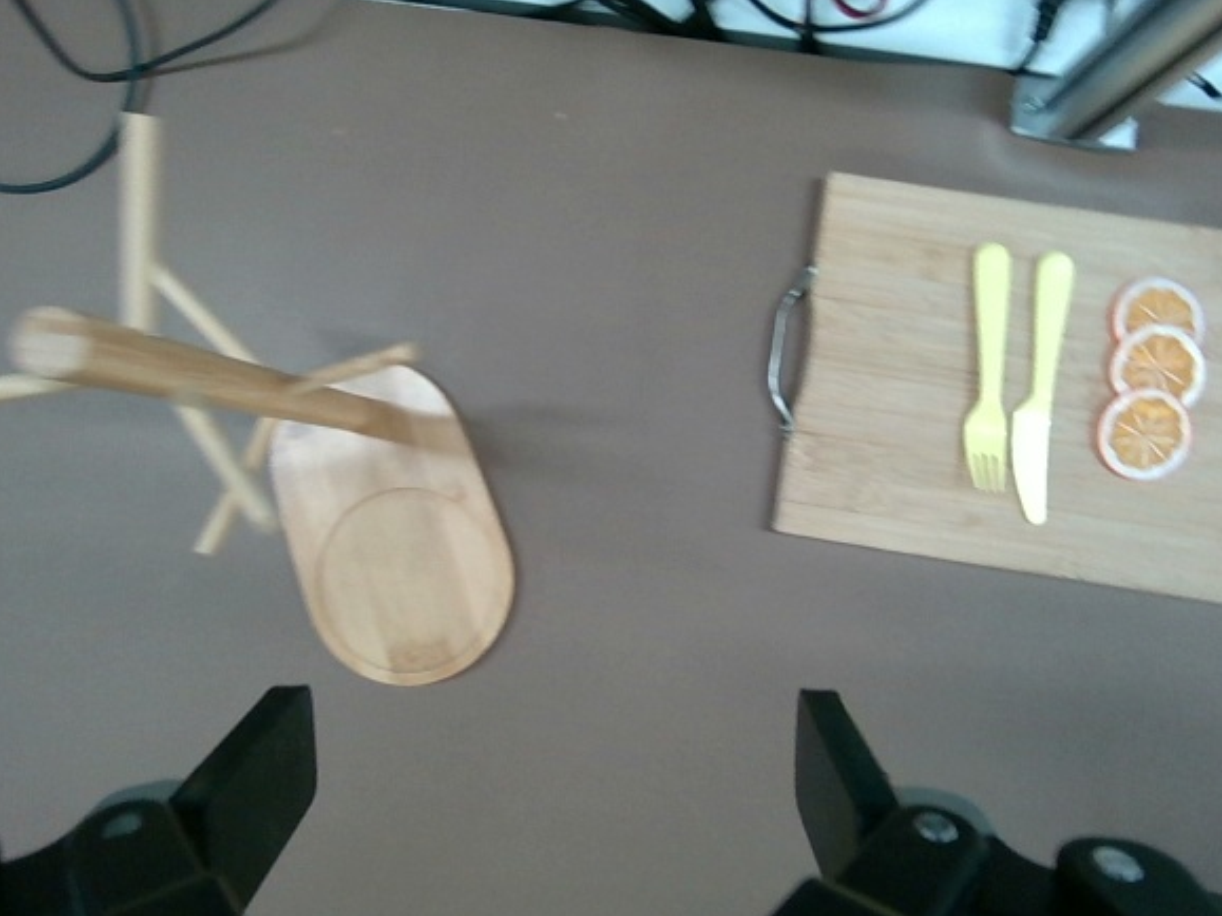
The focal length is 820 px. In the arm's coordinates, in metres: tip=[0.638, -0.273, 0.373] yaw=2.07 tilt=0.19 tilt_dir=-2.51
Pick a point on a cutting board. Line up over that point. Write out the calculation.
Cutting board: at (874, 461)
Where the gripper would land: (609, 579)
Offset right in the picture ≈ 0.172 m
Offset up in the picture ≈ 0.073 m
Picture right, in the arm's axes = (cos(yaw), sin(yaw)) = (cos(2.07), sin(2.07)) = (-0.479, 0.878)
Picture up, in the arm's axes = (-sin(yaw), cos(yaw)) = (-0.878, -0.479)
Move = offset right * picture right + offset up * picture up = 0.172 * (-0.479, 0.878) + 0.073 * (-0.878, -0.479) = (-0.146, 0.116) m
Goal = tip + move = (0.638, -0.273) + (-0.146, 0.116) = (0.492, -0.157) m
Distance to move = sqrt((-0.146)^2 + 0.116^2) = 0.186 m
Already lined up (within 0.02 m)? 0.186 >= 0.02, so no
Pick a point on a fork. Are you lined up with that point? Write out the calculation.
Fork: at (986, 423)
Where the gripper would land: (609, 579)
Offset right in the picture ≈ 0.241 m
Offset up in the picture ≈ 0.094 m
Picture right, in the arm's axes = (cos(yaw), sin(yaw)) = (cos(2.07), sin(2.07)) = (-0.479, 0.878)
Picture up, in the arm's axes = (-sin(yaw), cos(yaw)) = (-0.878, -0.479)
Move = offset right * picture right + offset up * picture up = 0.241 * (-0.479, 0.878) + 0.094 * (-0.878, -0.479) = (-0.198, 0.167) m
Goal = tip + move = (0.638, -0.273) + (-0.198, 0.167) = (0.440, -0.106) m
Distance to move = sqrt((-0.198)^2 + 0.167^2) = 0.259 m
Lined up (within 0.02 m)? 0.259 >= 0.02, so no
